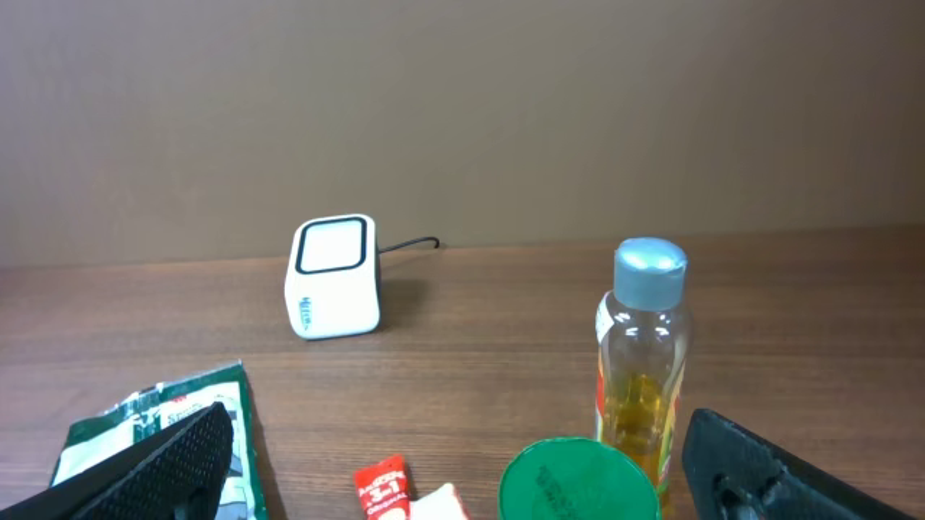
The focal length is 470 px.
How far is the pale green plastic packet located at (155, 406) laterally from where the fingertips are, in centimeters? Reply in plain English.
The lateral shift required before the jaws line up with the pale green plastic packet located at (155, 406) is 25.4 cm left.
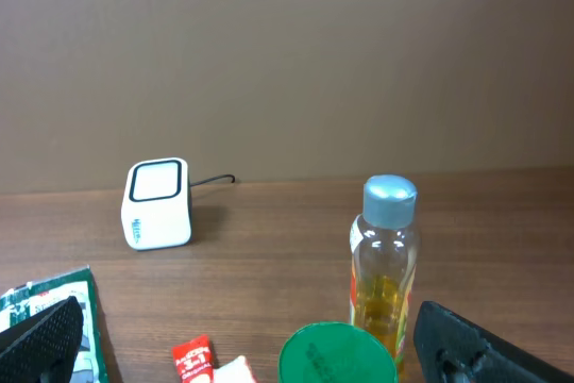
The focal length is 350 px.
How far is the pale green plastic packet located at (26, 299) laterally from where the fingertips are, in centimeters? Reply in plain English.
The lateral shift required before the jaws line up with the pale green plastic packet located at (26, 299) is 25.4 cm left.
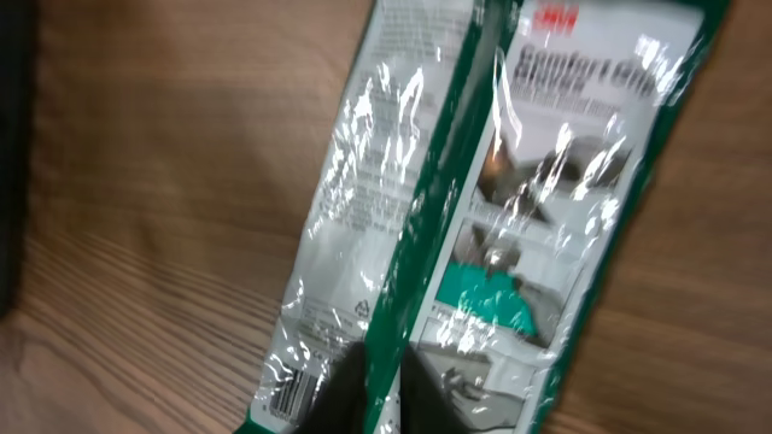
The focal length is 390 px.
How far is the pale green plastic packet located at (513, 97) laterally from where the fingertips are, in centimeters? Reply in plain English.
The lateral shift required before the jaws line up with the pale green plastic packet located at (513, 97) is 5.7 cm right.
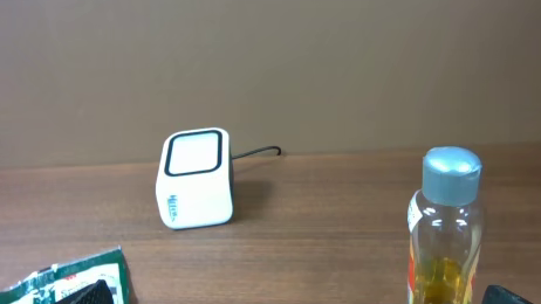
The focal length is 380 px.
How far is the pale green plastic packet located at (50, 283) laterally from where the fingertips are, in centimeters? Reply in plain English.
The lateral shift required before the jaws line up with the pale green plastic packet located at (50, 283) is 25.3 cm left.
